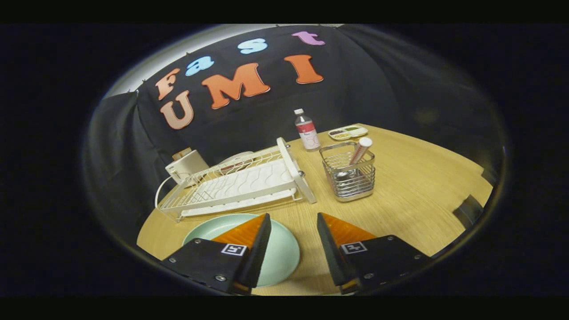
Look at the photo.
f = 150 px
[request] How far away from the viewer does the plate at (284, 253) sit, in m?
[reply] Approx. 0.173m.
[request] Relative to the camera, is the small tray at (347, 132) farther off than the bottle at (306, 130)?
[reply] Yes.
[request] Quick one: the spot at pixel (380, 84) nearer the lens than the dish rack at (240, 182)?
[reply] No.
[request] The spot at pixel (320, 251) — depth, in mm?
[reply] Approx. 162mm.
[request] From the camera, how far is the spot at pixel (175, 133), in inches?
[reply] Approx. 28.4in.
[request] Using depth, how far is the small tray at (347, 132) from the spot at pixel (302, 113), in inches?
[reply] Approx. 9.1in.
